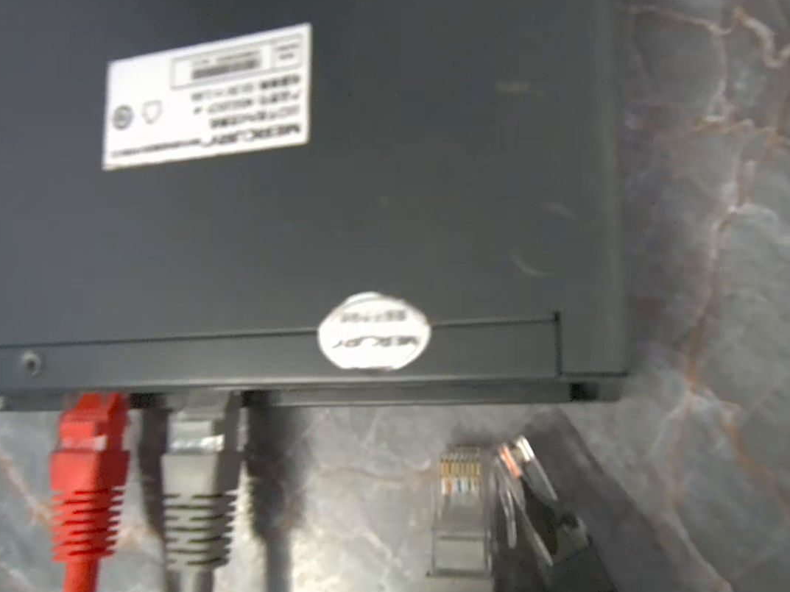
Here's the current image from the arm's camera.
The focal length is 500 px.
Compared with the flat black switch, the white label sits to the left in the photo.
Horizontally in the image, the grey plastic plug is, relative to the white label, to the right.
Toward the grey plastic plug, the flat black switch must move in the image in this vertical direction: down.
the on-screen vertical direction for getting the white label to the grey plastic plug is down
